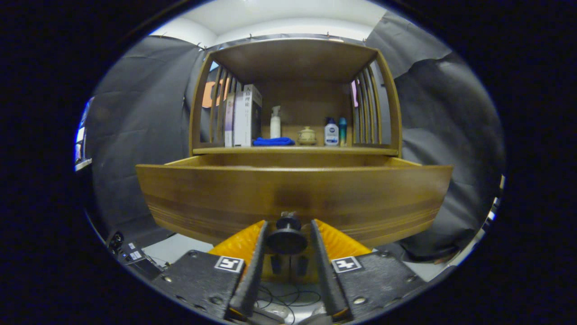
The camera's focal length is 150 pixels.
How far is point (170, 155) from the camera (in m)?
0.822
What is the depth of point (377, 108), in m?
0.366
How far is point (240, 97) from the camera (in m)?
0.465
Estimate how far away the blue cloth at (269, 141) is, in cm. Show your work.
Actual size ≈ 14.4 cm
Endpoints: (254, 141), (294, 141)
Size in the image = 294 - 254 = 40 px
Depth = focal length · actual size / size in the image = 150 · 14.4 / 40 = 54.0 cm
